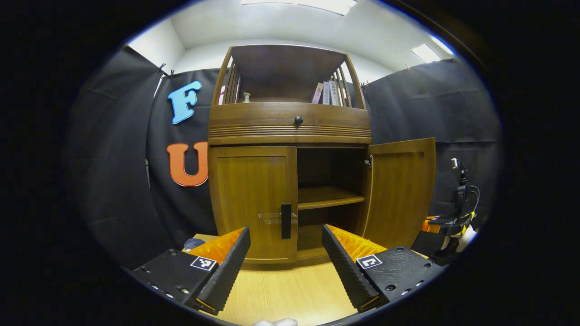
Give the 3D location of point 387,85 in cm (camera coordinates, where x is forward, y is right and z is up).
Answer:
(81.5, 83.2, 75.8)

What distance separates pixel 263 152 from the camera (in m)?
0.408

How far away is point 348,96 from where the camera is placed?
0.557 metres

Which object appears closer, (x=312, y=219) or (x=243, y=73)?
(x=243, y=73)

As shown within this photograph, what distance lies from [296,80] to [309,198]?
0.724m

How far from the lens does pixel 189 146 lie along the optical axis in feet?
2.337

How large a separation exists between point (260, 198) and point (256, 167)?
0.107m

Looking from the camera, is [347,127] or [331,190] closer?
[347,127]

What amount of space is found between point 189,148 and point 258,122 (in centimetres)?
58.4

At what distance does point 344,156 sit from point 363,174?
178 millimetres

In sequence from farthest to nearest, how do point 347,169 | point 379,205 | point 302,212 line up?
point 302,212
point 347,169
point 379,205

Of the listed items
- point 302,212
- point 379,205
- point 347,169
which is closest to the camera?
point 379,205

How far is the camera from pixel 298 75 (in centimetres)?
66.5

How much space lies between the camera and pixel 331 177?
30.90 inches

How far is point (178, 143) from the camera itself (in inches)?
27.03

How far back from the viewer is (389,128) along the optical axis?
2.937 ft

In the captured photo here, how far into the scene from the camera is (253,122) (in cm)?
40.0

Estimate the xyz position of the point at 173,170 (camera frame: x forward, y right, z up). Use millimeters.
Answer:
(679, -687, -32)

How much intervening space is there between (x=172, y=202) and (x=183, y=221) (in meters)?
0.157

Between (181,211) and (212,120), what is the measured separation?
0.737 metres

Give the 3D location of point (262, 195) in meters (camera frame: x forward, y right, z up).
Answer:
(0.417, -0.075, -0.101)

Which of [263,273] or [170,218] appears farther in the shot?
[170,218]

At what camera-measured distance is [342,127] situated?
17.18 inches
